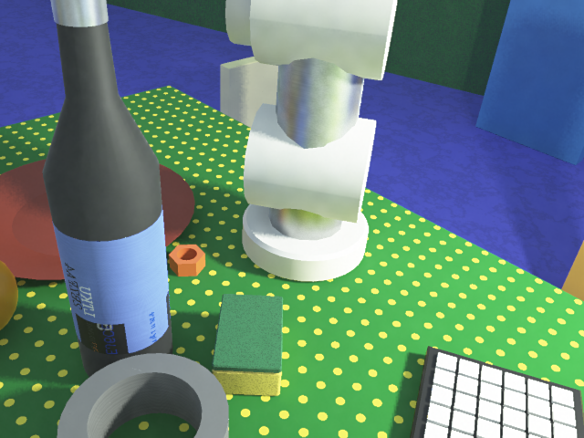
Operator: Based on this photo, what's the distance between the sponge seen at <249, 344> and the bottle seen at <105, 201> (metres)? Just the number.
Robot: 0.175
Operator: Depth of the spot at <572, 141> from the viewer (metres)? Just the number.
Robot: 2.650
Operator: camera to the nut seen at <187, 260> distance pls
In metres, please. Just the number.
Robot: 0.566
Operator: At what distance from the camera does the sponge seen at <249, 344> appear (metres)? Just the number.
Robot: 0.454
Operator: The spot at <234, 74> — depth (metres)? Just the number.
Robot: 2.300
